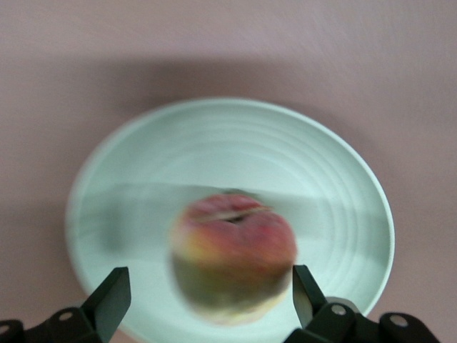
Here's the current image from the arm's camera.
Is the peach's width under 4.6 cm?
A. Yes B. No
B. No
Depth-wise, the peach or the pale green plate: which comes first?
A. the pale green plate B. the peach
B. the peach
